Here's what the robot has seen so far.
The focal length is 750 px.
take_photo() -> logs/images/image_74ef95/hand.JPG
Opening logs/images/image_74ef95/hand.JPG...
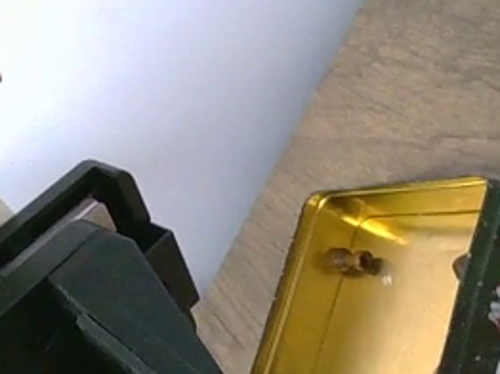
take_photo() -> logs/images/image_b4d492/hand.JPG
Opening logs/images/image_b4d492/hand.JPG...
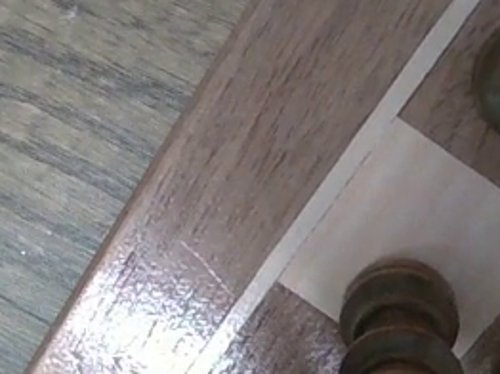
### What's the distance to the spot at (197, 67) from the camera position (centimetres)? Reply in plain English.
13.6 centimeters, roughly.

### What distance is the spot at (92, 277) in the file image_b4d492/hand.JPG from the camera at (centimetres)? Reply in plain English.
Roughly 12.1 centimeters from the viewpoint.

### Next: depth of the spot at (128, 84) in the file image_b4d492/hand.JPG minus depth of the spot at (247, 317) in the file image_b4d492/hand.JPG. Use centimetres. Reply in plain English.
The gap is 2.1 centimeters.

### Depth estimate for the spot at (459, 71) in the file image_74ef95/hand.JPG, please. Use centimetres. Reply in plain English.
53.4 centimeters, roughly.

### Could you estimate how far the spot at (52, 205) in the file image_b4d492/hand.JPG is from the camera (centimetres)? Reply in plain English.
Its depth is about 14.7 centimeters.

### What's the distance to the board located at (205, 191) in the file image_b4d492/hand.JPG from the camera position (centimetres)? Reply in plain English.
Depth: 11.5 centimeters.

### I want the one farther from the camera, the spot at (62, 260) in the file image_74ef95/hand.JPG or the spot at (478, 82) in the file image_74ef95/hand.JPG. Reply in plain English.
My answer is the spot at (478, 82) in the file image_74ef95/hand.JPG.

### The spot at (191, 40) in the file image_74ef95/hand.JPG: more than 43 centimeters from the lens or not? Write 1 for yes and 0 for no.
1

